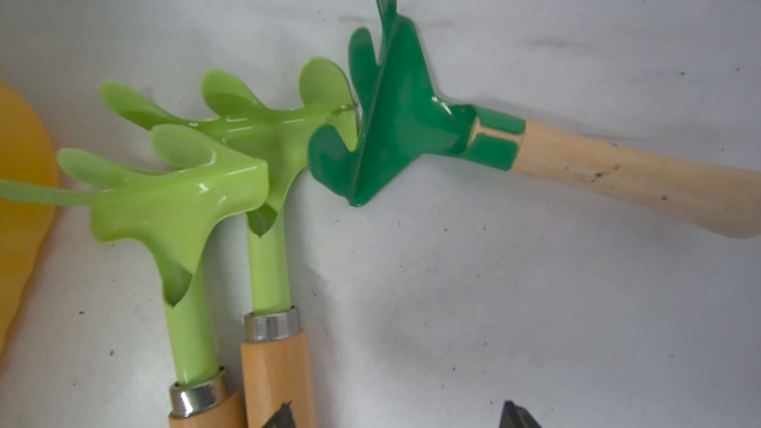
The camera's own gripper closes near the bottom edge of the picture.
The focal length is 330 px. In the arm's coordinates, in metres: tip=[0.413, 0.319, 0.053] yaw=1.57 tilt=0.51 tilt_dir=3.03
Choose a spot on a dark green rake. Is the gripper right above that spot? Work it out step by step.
Dark green rake: pixel (401, 125)
Where the gripper would land: (398, 381)
Error right in the picture ≈ 0.000 m
Error up in the picture ≈ 0.091 m
Picture right, in the arm's axes = (cos(yaw), sin(yaw)) = (cos(1.57), sin(1.57)) = (0.001, 1.000)
Picture up, in the arm's axes = (-sin(yaw), cos(yaw)) = (-1.000, 0.001)
Move = error right · picture right + error up · picture up = 0.000 · (0.001, 1.000) + 0.091 · (-1.000, 0.001) = (-0.091, 0.000) m
Goal = tip + move = (0.413, 0.319) + (-0.091, 0.000) = (0.322, 0.319) m
Length of the move = √((-0.091)² + 0.000²) = 0.091 m
Lined up (within 0.02 m)? 0.091 ≥ 0.02, so no
